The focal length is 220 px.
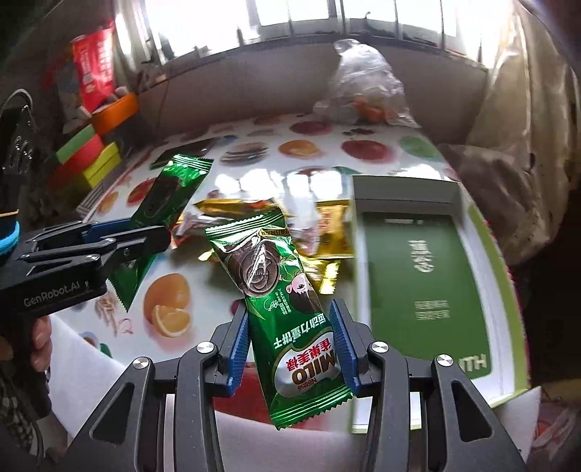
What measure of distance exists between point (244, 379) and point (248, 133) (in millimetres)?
481

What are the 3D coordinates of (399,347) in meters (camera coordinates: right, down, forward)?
(0.086, 0.079, 0.148)

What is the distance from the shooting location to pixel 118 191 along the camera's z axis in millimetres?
410

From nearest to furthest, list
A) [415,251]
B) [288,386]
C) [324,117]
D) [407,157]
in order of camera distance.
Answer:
1. [288,386]
2. [415,251]
3. [407,157]
4. [324,117]

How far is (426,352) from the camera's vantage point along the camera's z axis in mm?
140

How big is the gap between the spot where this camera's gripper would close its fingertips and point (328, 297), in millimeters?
68

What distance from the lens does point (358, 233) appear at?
0.225 m

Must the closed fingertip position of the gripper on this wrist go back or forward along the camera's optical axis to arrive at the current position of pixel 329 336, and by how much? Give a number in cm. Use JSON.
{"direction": "back", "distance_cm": 2.6}

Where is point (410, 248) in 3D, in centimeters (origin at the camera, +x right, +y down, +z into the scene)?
(12.1, 0.2, 20.3)

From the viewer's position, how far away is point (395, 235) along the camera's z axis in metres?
0.216

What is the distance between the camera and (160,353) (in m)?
0.172

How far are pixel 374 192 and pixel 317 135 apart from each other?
225 mm

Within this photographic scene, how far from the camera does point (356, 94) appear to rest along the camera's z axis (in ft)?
1.217

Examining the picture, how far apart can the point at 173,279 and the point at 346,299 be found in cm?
18.3

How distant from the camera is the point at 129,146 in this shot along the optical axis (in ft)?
1.792

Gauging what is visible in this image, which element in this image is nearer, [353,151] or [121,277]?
[121,277]

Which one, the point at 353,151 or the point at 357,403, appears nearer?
the point at 357,403

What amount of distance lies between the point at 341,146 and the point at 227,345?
1.230 feet

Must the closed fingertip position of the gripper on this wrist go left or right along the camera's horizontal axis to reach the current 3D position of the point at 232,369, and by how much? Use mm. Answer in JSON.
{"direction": "left", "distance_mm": 22}

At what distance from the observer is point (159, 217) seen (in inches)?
5.51

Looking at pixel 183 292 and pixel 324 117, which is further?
pixel 324 117

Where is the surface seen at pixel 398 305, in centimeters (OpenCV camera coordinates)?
(9.2, 5.0, 17.0)

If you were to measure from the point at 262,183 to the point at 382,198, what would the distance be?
16.8 cm

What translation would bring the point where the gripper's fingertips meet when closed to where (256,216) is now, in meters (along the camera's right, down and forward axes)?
(-0.023, -0.057, 0.015)

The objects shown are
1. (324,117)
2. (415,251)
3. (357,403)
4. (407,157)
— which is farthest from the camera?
(324,117)

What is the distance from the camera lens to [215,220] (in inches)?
9.45

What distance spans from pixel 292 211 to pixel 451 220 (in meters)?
0.197
